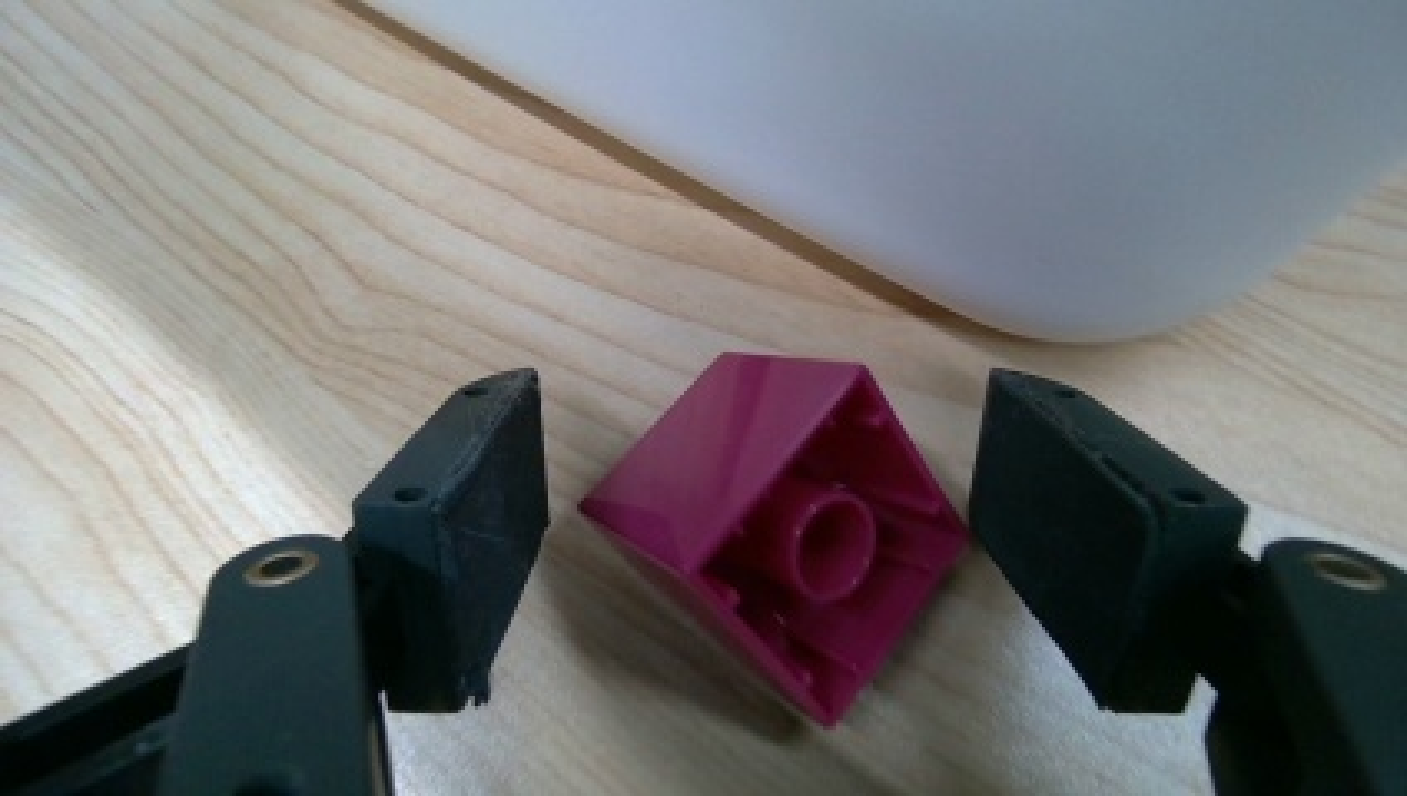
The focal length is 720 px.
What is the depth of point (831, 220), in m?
0.108
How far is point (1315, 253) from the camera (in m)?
0.123
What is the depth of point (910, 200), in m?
0.095
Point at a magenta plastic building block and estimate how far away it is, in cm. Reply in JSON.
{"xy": [841, 558], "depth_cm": 7.8}
